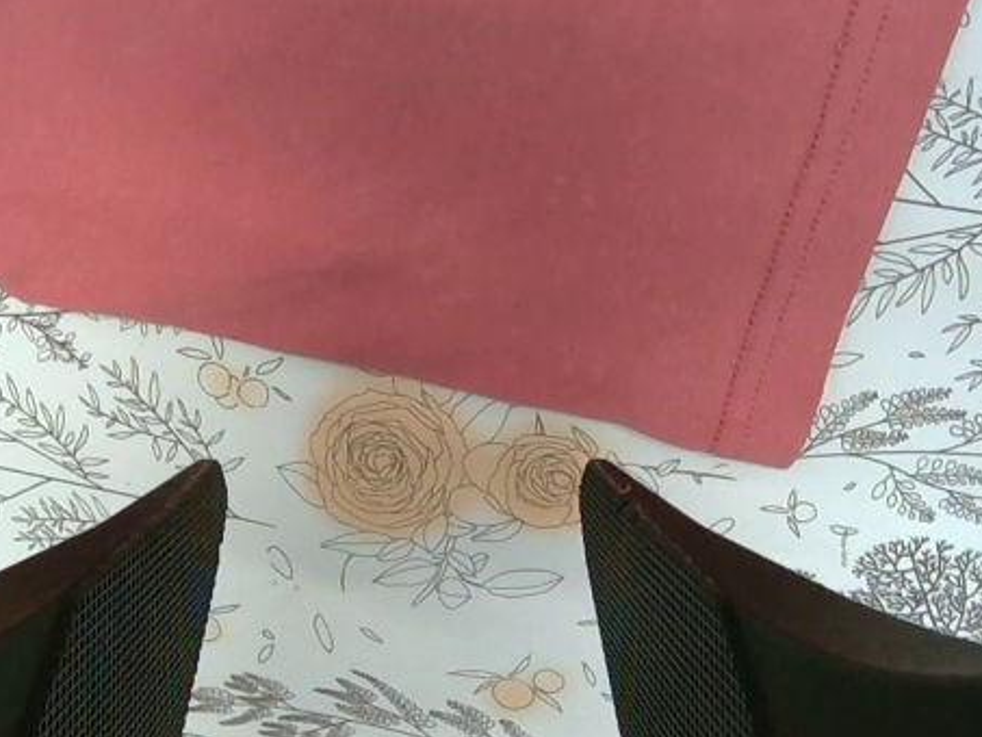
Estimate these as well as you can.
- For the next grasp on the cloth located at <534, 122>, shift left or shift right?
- Right
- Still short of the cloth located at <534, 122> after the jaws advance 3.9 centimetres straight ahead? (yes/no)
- Yes
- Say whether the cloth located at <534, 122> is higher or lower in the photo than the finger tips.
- Higher
